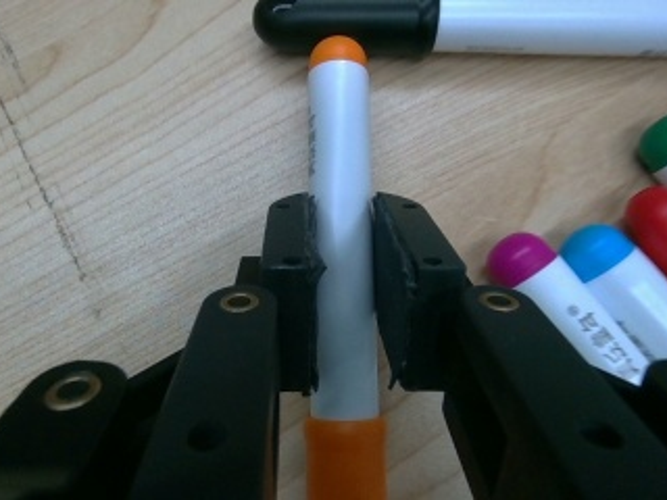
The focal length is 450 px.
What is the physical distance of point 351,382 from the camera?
9.1 cm

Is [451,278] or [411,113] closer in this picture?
[451,278]

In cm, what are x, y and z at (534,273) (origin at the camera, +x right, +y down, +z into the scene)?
(4.4, 0.5, 10.0)

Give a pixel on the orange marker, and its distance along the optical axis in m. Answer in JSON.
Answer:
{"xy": [340, 209], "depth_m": 0.099}

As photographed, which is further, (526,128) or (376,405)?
(526,128)

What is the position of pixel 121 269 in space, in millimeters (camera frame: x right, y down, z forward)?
(-54, 5, 114)

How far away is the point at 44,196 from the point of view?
0.118m

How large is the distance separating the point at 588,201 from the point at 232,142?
0.094 metres

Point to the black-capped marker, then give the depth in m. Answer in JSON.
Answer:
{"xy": [347, 26], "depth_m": 0.111}

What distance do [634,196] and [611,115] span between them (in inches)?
1.07

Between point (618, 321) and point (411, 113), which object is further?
point (411, 113)

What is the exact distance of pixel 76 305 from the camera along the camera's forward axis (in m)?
0.112

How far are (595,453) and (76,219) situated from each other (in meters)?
0.121

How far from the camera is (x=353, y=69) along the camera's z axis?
0.104m

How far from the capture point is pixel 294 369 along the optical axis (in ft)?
0.271

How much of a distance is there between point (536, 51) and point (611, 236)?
0.177 feet

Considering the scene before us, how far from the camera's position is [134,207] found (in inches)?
4.62

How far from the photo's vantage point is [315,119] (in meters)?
0.103

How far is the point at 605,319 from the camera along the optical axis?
0.097 m
